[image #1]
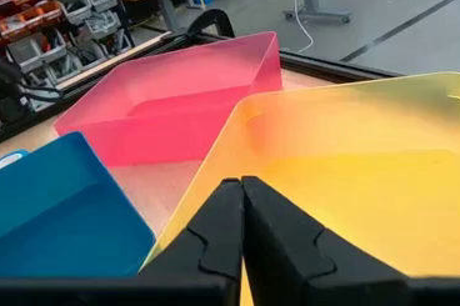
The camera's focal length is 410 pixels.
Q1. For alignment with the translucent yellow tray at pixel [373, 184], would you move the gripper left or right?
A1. Going by the photo, right.

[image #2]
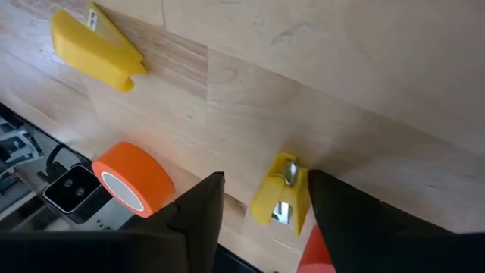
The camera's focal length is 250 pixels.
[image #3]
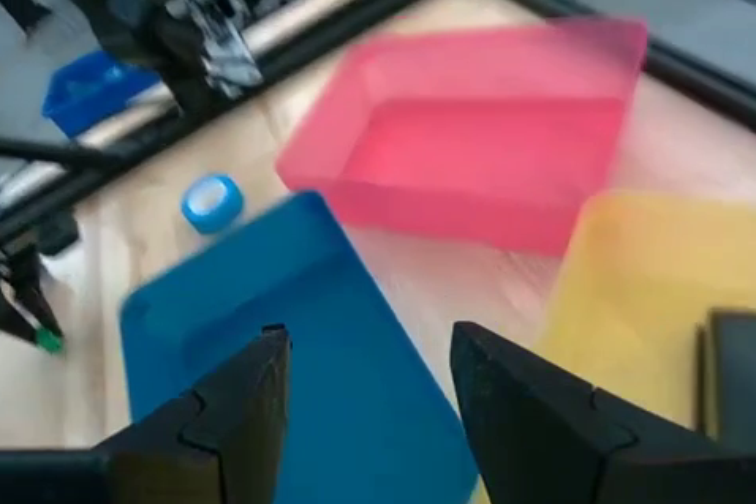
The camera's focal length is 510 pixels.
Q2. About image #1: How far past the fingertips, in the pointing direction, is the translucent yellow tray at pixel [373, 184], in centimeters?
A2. Estimated 19.1 cm.

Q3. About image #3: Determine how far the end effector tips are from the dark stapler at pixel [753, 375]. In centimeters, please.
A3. 22.4 cm from the fingertips.

